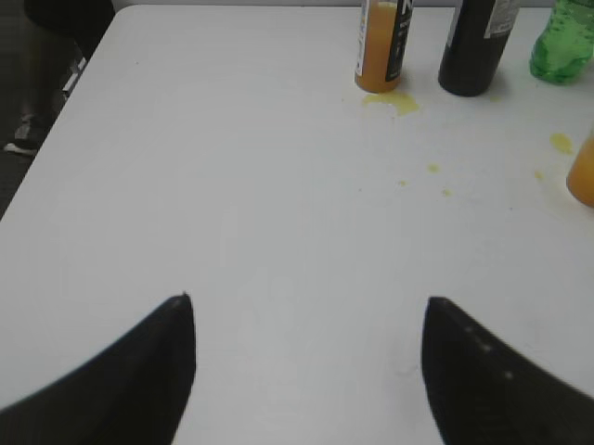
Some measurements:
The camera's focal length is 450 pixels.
forward TCP travel left to the bottle at x=481, y=27: 34.5 centimetres
Up or down in image to aim the fingers at the bottle at x=481, y=27: up
lateral gap from the gripper to the bottle at x=481, y=27: right: 15.9 centimetres
